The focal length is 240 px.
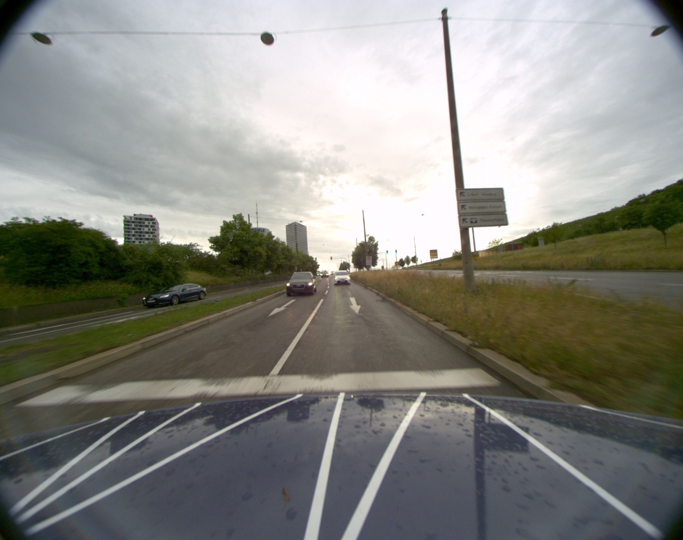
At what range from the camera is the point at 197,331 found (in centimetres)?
706

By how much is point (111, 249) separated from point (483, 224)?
23.3m

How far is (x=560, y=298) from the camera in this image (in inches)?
254

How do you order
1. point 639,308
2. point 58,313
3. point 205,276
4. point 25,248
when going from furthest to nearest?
point 205,276
point 25,248
point 58,313
point 639,308

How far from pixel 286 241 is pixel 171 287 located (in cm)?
4315

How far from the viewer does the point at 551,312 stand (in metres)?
5.45

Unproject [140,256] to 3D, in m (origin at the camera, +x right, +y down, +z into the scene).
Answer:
(-16.66, -1.31, 19.70)

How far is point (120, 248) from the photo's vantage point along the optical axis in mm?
18465

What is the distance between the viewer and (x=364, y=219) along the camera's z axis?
42.8 m

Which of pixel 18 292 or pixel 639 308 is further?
pixel 18 292

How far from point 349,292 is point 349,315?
28.2ft

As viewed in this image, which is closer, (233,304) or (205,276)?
(233,304)

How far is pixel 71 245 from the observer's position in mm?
13249

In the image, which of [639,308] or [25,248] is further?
[25,248]

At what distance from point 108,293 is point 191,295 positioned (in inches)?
175

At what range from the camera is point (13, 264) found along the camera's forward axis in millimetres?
12626

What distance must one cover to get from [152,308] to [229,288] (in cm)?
1408

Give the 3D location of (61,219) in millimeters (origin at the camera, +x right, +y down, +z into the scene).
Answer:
(-15937, -3018, 13569)

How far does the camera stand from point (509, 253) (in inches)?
1988

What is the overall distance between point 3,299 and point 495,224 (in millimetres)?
22156

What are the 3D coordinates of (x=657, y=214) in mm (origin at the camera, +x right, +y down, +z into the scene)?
(32647, -6010, 24852)

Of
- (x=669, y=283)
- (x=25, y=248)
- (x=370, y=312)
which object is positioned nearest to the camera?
(x=370, y=312)

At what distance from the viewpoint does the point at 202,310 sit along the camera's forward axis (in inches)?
387
